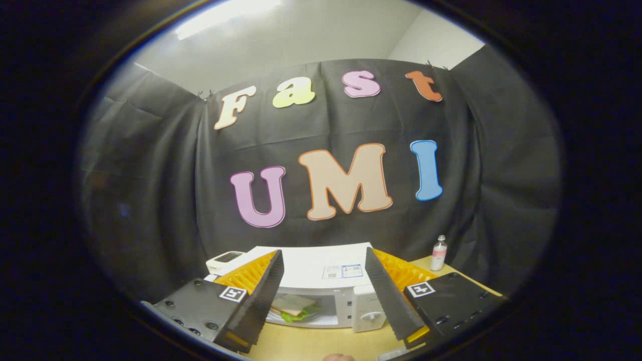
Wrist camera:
**Camera-to-spot at (309, 214) range?
a. 174 cm b. 107 cm c. 41 cm d. 66 cm**
d.

**what is distance between the spot at (347, 156) and the spot at (343, 282)
a. 333 cm b. 98 cm c. 53 cm d. 180 cm**
c.

**Is the distance from the camera to the spot at (264, 274) smaller than the distance from the camera to the spot at (381, 199)?
a. No b. Yes**
b.

**The spot at (347, 156) and the spot at (343, 282): which is further from the camera?
a. the spot at (347, 156) b. the spot at (343, 282)**
a.

**If I'm looking through this camera, how far away is the spot at (300, 118)?
a. 69 cm b. 36 cm c. 19 cm**
a.

**Say the depth of the spot at (338, 216).
a. 46 cm b. 65 cm**
b.

